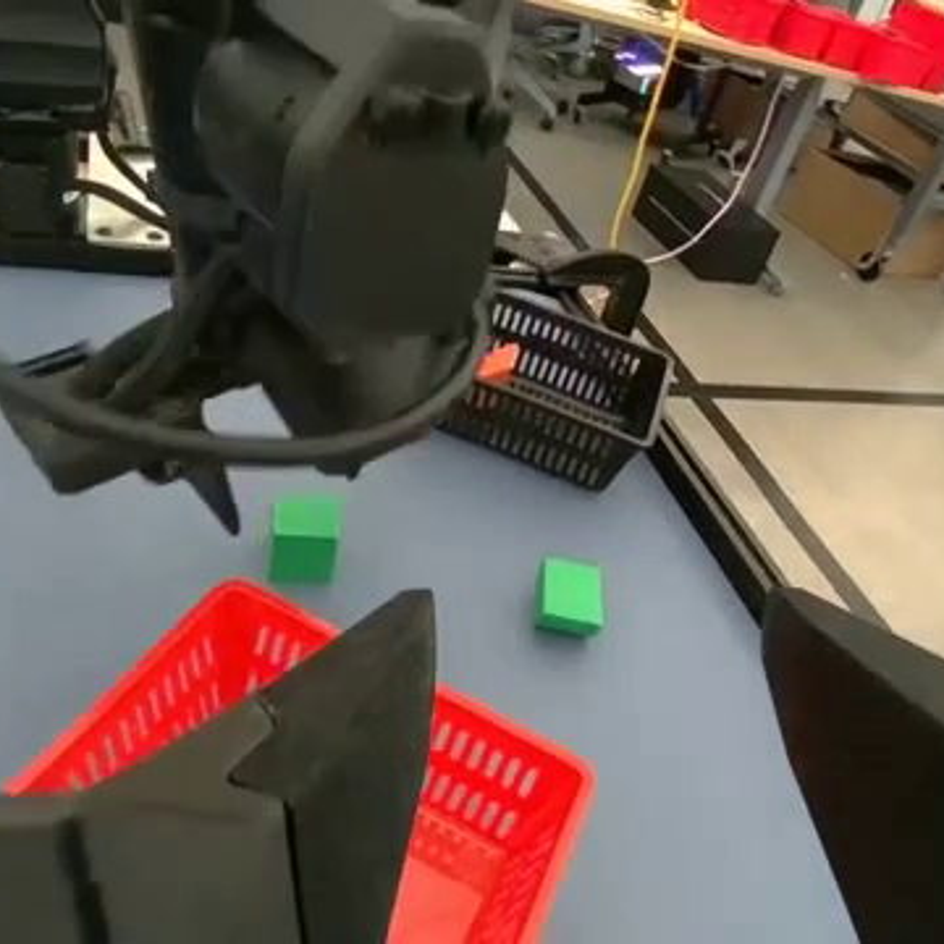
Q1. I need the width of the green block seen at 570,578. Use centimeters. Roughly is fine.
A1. 3

